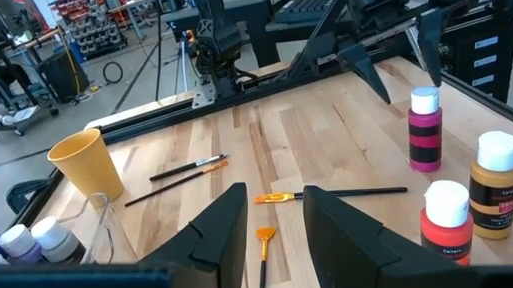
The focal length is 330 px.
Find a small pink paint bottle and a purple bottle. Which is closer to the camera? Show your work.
Small pink paint bottle: at (424, 114), depth ≈ 37.9 cm
Purple bottle: at (17, 242), depth ≈ 33.3 cm
Comparison: 33.3 < 37.9
Answer: purple bottle
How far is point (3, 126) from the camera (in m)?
3.391
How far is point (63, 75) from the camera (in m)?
3.775
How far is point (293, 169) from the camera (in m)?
0.478
